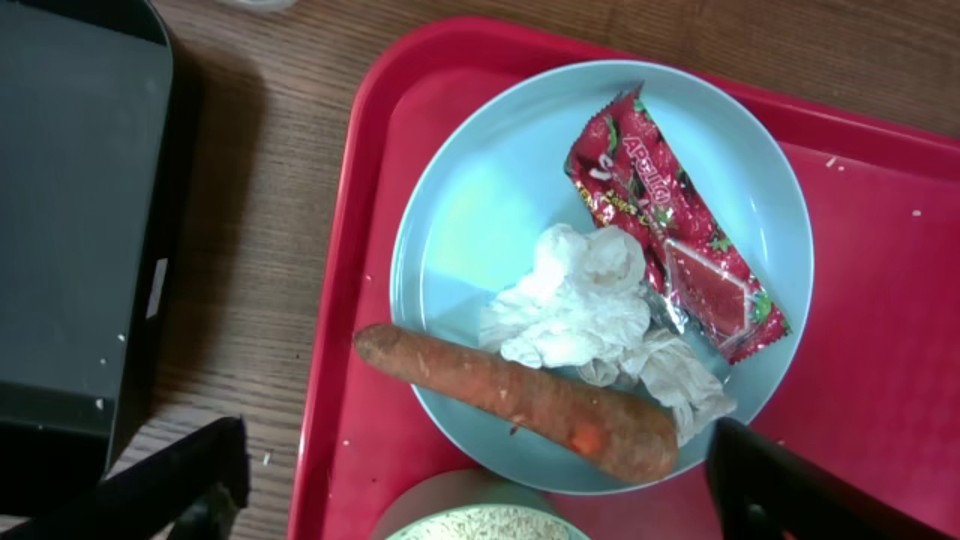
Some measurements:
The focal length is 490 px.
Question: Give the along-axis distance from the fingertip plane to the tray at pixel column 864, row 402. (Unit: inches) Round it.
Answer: around 5 inches

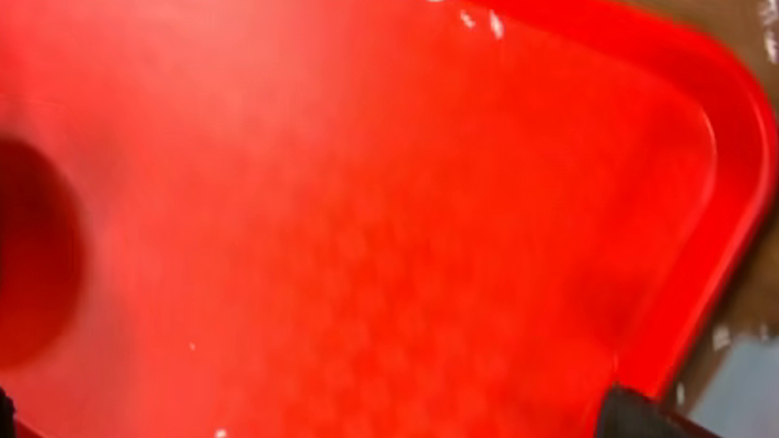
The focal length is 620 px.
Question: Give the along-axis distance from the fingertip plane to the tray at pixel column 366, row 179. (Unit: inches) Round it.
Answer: around 7 inches

